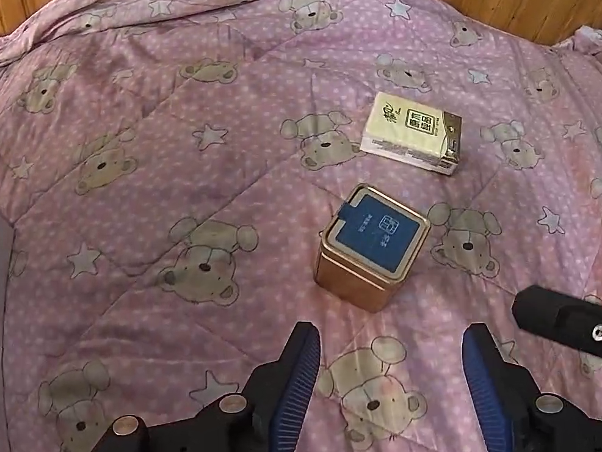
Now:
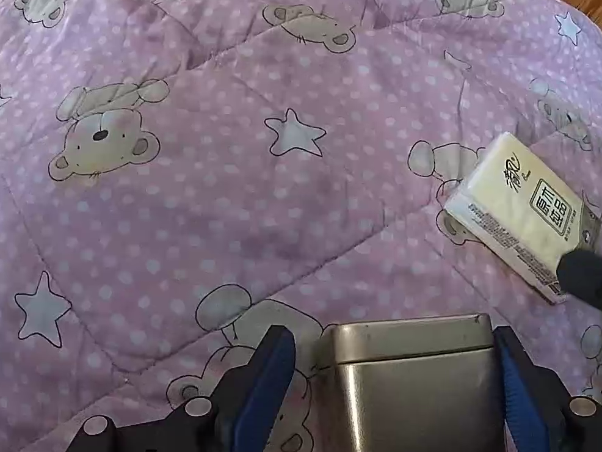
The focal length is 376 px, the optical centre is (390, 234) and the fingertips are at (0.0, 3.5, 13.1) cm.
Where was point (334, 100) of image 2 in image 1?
[231, 111]
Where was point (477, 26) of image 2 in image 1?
[325, 33]
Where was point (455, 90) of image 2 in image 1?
[307, 82]
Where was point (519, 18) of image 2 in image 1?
[356, 16]
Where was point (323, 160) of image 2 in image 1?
[227, 145]
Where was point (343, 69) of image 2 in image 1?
[233, 91]
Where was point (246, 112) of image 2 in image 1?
[182, 132]
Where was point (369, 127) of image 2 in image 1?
[254, 120]
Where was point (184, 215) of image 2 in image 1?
[157, 191]
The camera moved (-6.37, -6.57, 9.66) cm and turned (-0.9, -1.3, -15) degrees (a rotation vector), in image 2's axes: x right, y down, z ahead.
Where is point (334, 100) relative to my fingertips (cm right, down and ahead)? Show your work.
In image 1: (231, 111)
Lens distortion: too large to triangulate
Estimated depth ≈ 17.1 cm
Right of the camera ≈ -2.6 cm
Down from the camera ≈ -6.4 cm
Offset = (right, down, depth) − fingertips = (-2.6, -6.4, 17.1) − (0.0, 3.5, 13.1) = (-2.6, -9.9, 4.0) cm
Between the fingers? no
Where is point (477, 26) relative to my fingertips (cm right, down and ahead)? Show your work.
In image 1: (325, 33)
Lens distortion: too large to triangulate
Estimated depth ≈ 22.9 cm
Right of the camera ≈ 6.1 cm
Down from the camera ≈ -14.5 cm
Offset = (right, down, depth) − fingertips = (6.1, -14.5, 22.9) − (0.0, 3.5, 13.1) = (6.1, -18.0, 9.8) cm
Between the fingers? no
